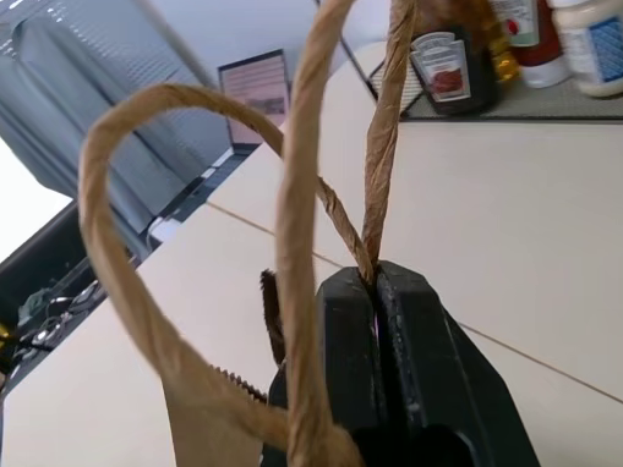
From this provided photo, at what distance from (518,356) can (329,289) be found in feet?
0.825

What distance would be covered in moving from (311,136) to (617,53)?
0.416 m

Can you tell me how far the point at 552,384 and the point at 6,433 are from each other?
65.6 centimetres

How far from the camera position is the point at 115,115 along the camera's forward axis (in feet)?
0.208

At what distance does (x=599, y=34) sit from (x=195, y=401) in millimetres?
426

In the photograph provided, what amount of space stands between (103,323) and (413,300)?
2.307 ft

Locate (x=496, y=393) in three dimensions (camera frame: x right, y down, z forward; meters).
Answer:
(0.025, 0.021, 0.063)

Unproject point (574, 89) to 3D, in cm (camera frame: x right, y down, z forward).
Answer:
(24.2, -13.2, 43.7)

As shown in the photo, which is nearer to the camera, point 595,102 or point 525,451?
point 525,451

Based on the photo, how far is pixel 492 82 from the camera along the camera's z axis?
48.0 cm

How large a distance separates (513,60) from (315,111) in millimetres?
491

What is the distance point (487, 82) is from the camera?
47.7cm

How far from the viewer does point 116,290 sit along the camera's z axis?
65mm

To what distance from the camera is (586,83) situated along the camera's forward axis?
15.84 inches

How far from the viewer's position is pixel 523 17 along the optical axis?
1.403 feet

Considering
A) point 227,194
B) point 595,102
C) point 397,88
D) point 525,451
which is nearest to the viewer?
point 525,451

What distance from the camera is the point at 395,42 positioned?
0.083 m

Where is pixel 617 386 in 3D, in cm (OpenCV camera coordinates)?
(16.0, 8.0, 24.7)

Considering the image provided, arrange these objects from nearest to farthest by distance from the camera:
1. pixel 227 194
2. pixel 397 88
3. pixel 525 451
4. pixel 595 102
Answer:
pixel 525 451, pixel 397 88, pixel 595 102, pixel 227 194

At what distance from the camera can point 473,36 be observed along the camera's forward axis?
0.452 metres

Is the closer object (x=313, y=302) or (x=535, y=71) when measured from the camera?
(x=313, y=302)

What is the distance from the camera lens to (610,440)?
232 millimetres
